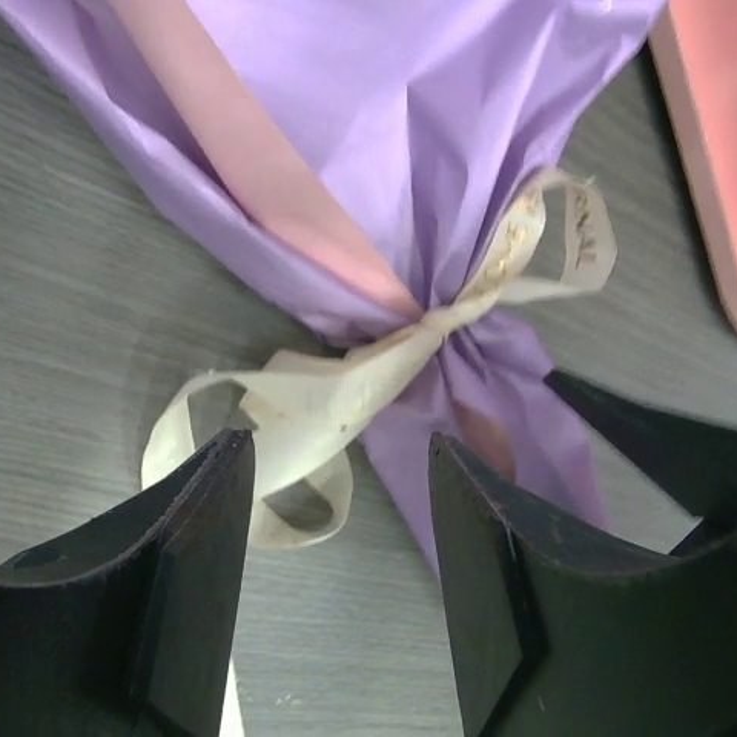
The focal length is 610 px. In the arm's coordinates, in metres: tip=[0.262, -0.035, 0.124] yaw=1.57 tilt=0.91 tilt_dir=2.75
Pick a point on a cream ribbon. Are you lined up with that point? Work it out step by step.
Cream ribbon: at (309, 406)
Going straight down, the gripper lands at: (224, 401)
Error right in the image ≈ 0.016 m
Error up in the image ≈ 0.003 m
Image right, in the arm's axes = (cos(yaw), sin(yaw)) = (cos(1.57), sin(1.57)) = (0.001, 1.000)
Image up, in the arm's axes = (-sin(yaw), cos(yaw)) = (-1.000, 0.001)
Move = error right * image right + error up * image up = 0.016 * (0.001, 1.000) + 0.003 * (-1.000, 0.001) = (-0.003, 0.016) m
New position = tip + move = (0.262, -0.035) + (-0.003, 0.016) = (0.259, -0.019) m
Length of the move = sqrt((-0.003)^2 + 0.016^2) = 0.016 m
Lined up (within 0.02 m)? 0.016 < 0.02, so yes
